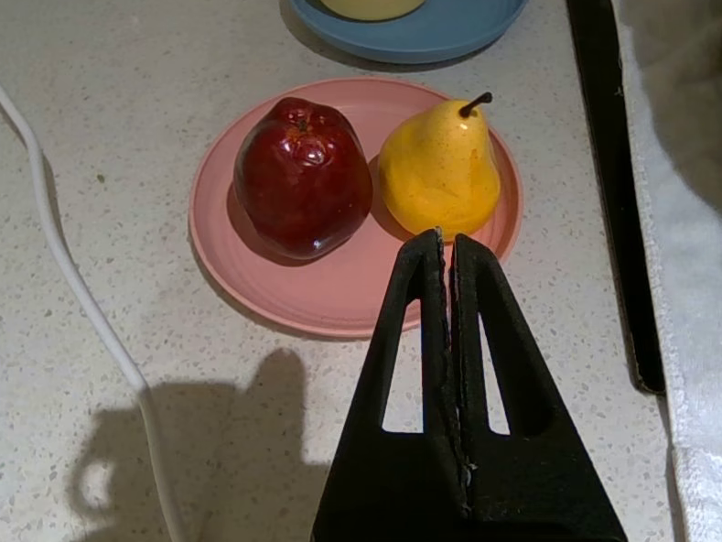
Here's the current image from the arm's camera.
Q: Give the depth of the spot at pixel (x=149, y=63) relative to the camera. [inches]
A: 18.4 in
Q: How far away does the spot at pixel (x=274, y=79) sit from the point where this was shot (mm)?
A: 456 mm
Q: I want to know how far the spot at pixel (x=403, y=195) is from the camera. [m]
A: 0.332 m
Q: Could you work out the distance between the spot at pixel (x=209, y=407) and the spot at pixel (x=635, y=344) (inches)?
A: 9.3 in
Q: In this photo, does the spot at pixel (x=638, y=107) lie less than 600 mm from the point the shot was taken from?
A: yes
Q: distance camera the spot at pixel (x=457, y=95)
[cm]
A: 44.1 cm
